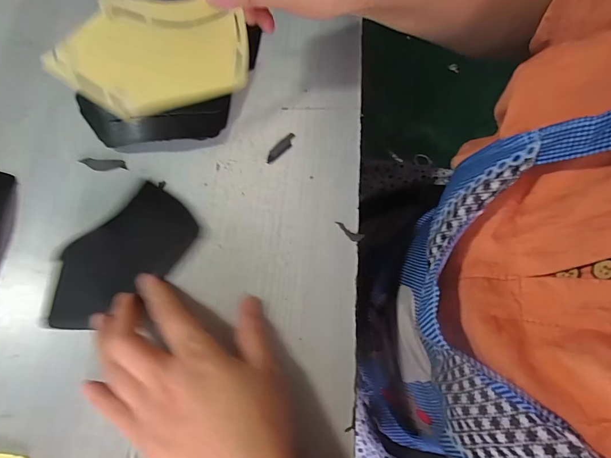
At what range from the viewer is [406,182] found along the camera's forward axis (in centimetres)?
50.7

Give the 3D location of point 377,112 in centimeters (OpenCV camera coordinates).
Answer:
(23.5, -38.7, 125.6)

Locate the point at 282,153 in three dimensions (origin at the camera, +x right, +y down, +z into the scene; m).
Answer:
(-0.022, -0.068, 0.331)

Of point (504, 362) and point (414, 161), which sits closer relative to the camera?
point (504, 362)

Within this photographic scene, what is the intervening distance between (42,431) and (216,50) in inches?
11.98

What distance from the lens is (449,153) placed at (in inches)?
52.98

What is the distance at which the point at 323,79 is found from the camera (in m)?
0.358

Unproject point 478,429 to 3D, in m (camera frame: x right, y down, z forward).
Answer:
(0.095, 0.111, 0.214)

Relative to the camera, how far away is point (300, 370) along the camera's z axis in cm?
27.6

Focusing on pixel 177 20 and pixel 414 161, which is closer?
pixel 177 20

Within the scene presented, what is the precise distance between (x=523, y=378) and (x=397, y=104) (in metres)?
1.153

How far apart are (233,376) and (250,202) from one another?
145mm

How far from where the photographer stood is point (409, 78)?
1.159 metres

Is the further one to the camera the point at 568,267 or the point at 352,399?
the point at 352,399

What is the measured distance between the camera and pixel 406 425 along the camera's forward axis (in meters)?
0.347

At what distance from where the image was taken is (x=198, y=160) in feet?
1.061

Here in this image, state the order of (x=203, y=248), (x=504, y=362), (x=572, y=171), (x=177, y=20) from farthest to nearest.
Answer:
1. (x=203, y=248)
2. (x=177, y=20)
3. (x=572, y=171)
4. (x=504, y=362)

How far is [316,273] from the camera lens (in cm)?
29.7

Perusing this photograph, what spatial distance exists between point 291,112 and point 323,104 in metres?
0.031

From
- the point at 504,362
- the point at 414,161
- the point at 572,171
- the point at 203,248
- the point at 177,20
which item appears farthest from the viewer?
the point at 414,161

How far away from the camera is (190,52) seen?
264mm

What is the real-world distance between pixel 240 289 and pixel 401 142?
3.846 feet

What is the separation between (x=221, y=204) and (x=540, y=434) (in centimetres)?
25.3
